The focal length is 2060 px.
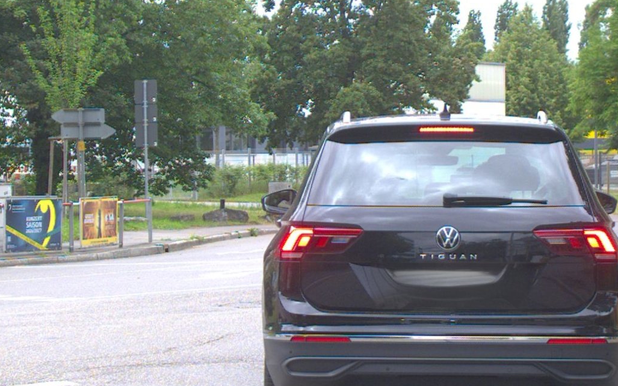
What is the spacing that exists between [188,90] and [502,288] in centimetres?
4711

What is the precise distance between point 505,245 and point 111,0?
41.4 metres

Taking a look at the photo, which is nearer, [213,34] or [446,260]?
[446,260]

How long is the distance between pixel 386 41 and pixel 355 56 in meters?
1.16

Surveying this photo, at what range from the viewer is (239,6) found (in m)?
55.6

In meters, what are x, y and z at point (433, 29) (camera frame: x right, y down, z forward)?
(4.14, -5.39, 68.58)

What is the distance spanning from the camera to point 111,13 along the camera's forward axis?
50284 millimetres

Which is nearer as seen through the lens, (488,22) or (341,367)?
(341,367)

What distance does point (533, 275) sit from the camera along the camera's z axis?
30.8 feet

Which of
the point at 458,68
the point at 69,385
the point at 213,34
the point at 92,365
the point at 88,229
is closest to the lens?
the point at 69,385

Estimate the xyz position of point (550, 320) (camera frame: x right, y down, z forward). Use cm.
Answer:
(110, 58, 946)

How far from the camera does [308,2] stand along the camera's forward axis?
7327 cm

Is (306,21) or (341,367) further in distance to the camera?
(306,21)

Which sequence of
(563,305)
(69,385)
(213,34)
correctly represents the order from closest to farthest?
(563,305)
(69,385)
(213,34)

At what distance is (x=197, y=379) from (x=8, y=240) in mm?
25645

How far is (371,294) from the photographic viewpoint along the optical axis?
955cm

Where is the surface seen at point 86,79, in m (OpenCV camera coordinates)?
(-5.45, -2.78, 50.29)

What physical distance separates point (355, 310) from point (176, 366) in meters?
4.49

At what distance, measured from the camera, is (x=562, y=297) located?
9.43 metres

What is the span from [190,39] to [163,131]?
990 cm

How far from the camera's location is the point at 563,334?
9.44 m

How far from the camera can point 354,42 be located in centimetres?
6843

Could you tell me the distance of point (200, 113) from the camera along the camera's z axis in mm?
59843
